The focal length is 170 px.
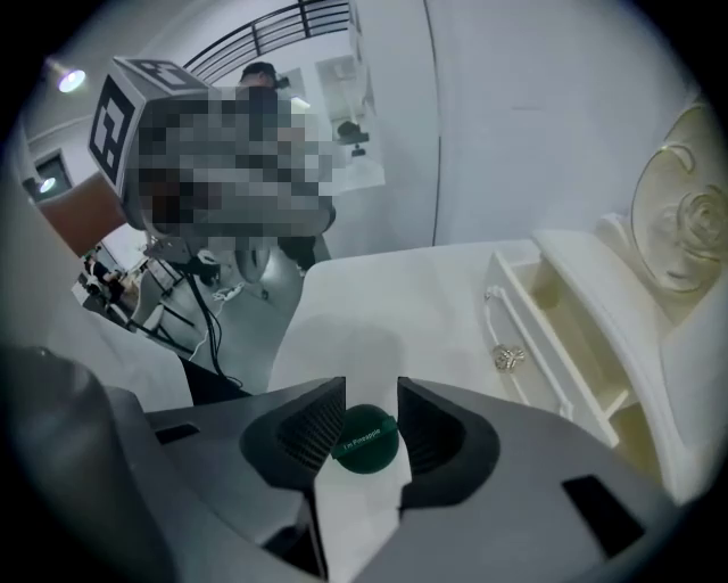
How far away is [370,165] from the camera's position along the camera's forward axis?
644mm

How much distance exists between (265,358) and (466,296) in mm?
1257

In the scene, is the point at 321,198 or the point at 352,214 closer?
the point at 321,198

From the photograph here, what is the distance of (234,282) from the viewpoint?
61.28 inches

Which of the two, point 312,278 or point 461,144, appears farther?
point 461,144

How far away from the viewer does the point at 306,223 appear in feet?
0.35

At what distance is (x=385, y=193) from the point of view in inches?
28.54

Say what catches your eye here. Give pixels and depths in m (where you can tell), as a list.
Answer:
- small round dark-green makeup jar [367,441]: 0.101 m
- white dressing table [387,306]: 0.213 m
- metal knob [507,358]: 0.105 m
- shallow drawer [569,331]

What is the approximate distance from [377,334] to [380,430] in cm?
9.9

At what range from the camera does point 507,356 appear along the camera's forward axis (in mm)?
105

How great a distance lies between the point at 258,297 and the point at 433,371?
5.511ft

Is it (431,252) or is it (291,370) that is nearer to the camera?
(291,370)

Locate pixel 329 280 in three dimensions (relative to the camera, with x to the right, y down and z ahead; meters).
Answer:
(-0.061, -0.020, 0.266)

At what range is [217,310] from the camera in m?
1.36

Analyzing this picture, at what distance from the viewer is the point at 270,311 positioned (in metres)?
1.32

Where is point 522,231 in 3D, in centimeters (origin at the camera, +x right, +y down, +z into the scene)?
(32.6, -13.1, 28.2)

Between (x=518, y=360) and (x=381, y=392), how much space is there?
0.382 ft

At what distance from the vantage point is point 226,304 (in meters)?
1.44
